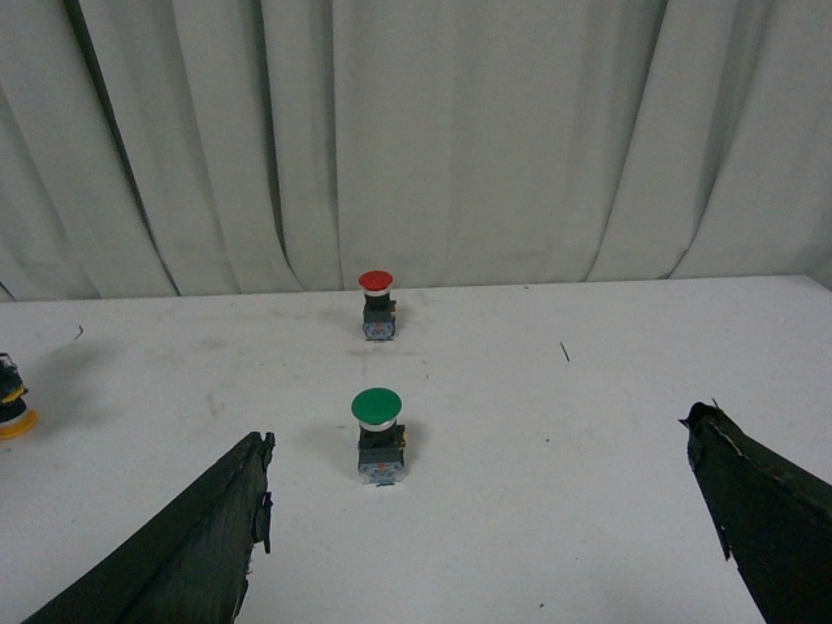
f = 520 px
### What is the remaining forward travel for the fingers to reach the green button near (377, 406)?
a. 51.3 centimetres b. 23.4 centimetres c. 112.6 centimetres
b. 23.4 centimetres

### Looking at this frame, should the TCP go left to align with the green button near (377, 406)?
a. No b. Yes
b. Yes

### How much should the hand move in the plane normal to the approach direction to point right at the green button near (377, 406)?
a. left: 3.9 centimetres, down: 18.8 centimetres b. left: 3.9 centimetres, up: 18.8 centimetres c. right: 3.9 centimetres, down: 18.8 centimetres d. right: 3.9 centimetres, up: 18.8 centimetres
a. left: 3.9 centimetres, down: 18.8 centimetres

